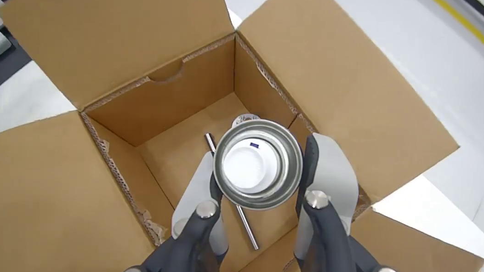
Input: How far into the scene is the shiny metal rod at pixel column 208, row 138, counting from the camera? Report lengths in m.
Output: Depth: 0.409 meters.
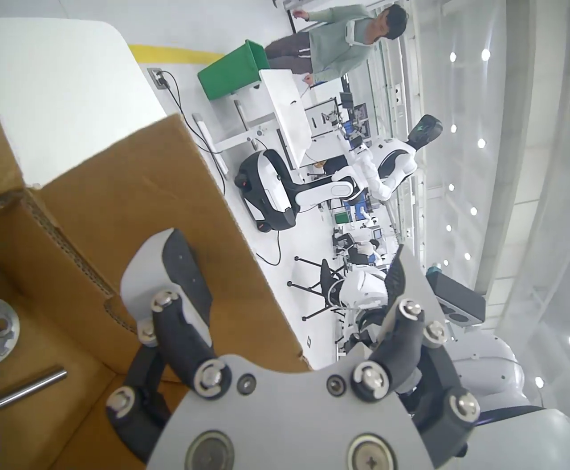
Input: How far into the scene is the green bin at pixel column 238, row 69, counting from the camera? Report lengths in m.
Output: Depth: 1.448 meters.
